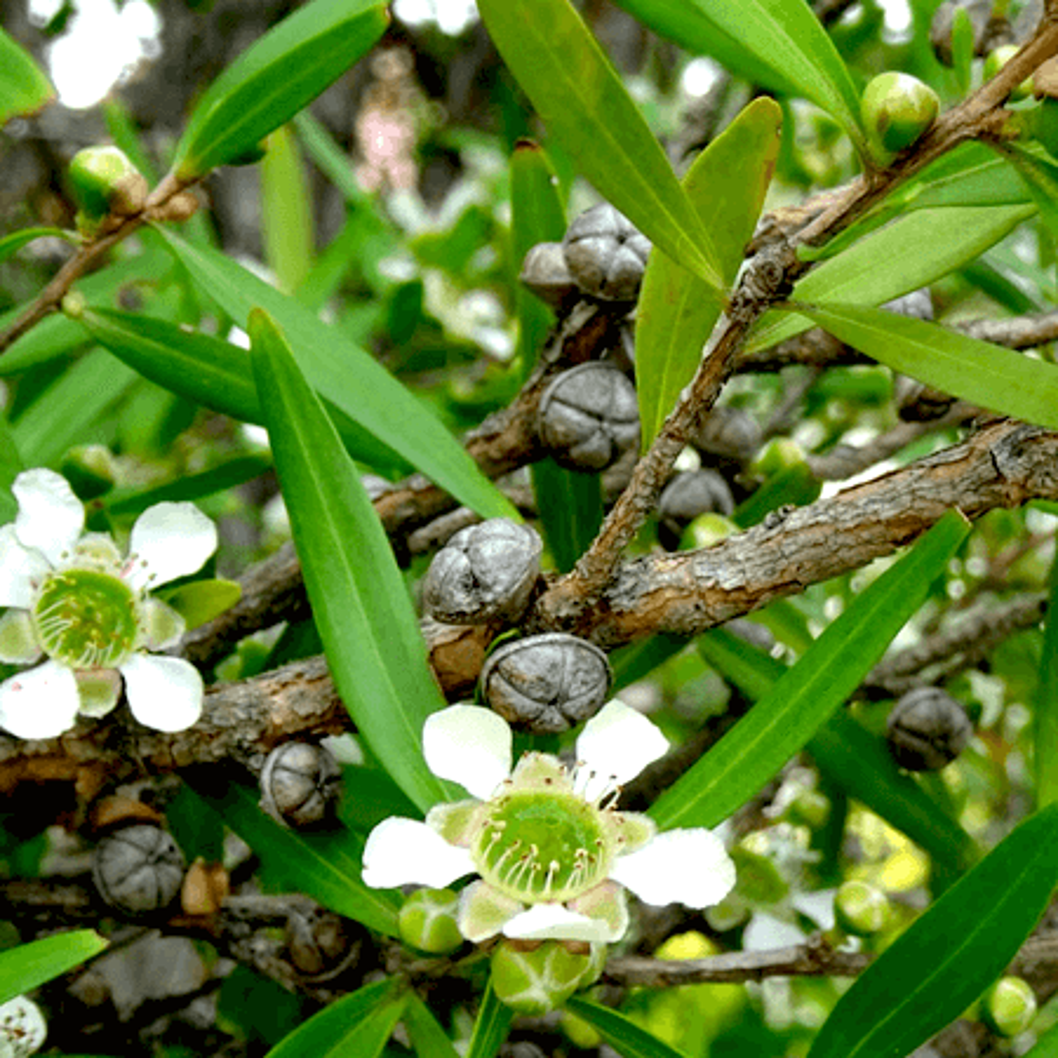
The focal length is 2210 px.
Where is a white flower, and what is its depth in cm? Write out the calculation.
Location: (544, 833)
Opposite edges: (379, 824), (727, 856)
Size in pixels = √((727 - 379)² + (856 - 824)²) = 349 px
Real size ≈ 2.2 cm
Distance = focal length × real size / size in pixels = 2210 × 2.2 / 349 = 13.9 cm
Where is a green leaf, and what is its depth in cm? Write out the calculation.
Location: (349, 574)
Opposite edges: (259, 311), (429, 805)
Size in pixels = √((429 - 259)² + (805 - 311)²) = 522 px
Real size ≈ 3.3 cm
Distance = focal length × real size / size in pixels = 2210 × 3.3 / 522 = 14.0 cm
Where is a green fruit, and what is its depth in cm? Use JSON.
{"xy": [896, 111], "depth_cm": 12.5}
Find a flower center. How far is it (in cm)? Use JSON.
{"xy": [544, 845], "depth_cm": 14.3}
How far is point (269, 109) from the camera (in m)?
0.155
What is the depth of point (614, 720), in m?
0.143
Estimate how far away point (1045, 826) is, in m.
0.131
